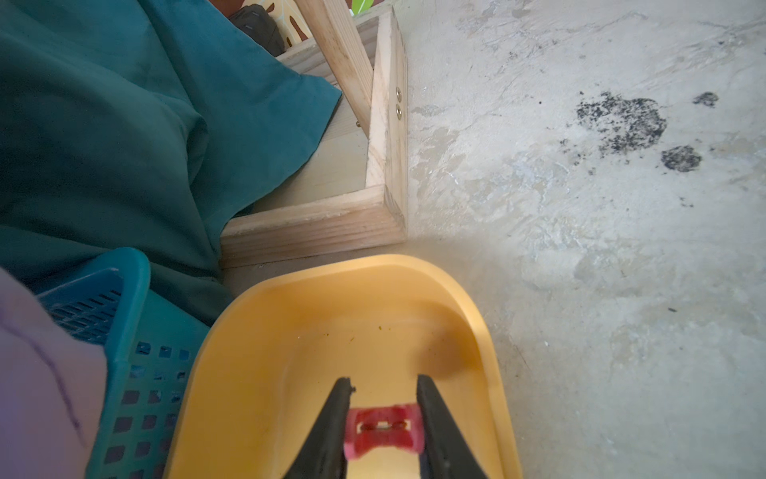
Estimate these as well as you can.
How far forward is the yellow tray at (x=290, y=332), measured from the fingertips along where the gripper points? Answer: 8.1 centimeters
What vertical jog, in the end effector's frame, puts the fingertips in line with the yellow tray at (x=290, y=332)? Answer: Down 5.3 centimeters
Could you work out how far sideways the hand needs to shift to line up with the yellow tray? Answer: Left 6.6 centimeters
